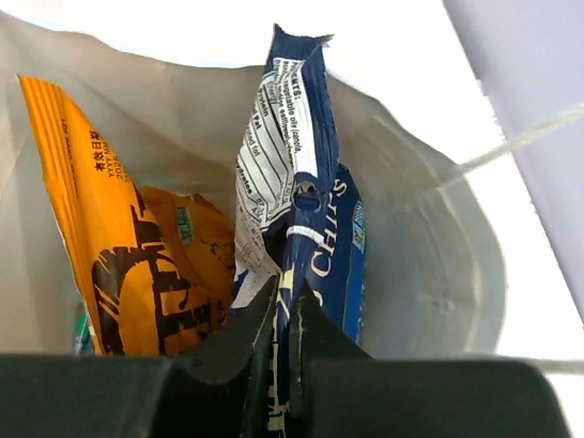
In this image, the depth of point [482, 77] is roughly 483 mm.
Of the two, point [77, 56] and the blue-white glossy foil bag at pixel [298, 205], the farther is point [77, 56].
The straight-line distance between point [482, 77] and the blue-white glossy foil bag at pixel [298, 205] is 444 mm.
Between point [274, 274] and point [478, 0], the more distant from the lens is point [478, 0].
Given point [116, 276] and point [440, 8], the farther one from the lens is point [440, 8].
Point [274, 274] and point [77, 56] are 120 mm apart.
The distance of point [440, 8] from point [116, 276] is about 489 mm.
